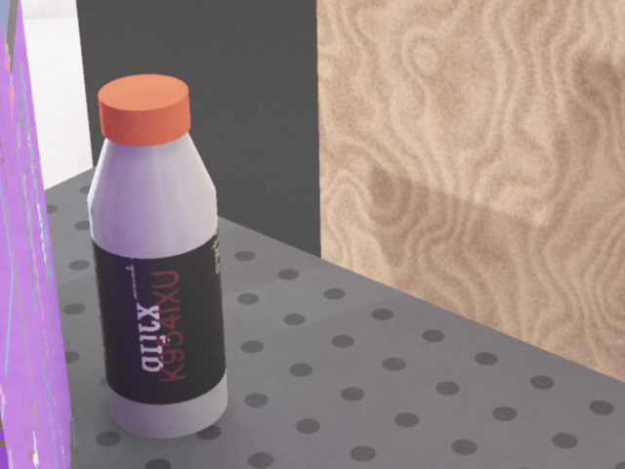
<question>What would a ruler say the bottle at (156, 263) is, lengthwise (cm)?</question>
<answer>13.2cm</answer>
<question>Looking at the bottle at (156, 263), how wide is it (cm)?</question>
<answer>4.3cm</answer>
